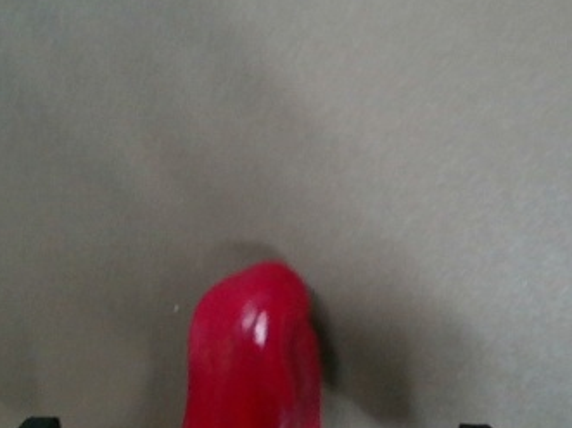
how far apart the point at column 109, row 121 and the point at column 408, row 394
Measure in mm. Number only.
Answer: 95
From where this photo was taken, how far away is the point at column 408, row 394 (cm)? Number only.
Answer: 15.9
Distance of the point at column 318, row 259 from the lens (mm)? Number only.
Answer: 157
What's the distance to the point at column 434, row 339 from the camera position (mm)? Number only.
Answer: 157
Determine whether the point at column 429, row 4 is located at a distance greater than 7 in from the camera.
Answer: No
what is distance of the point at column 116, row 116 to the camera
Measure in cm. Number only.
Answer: 15.5
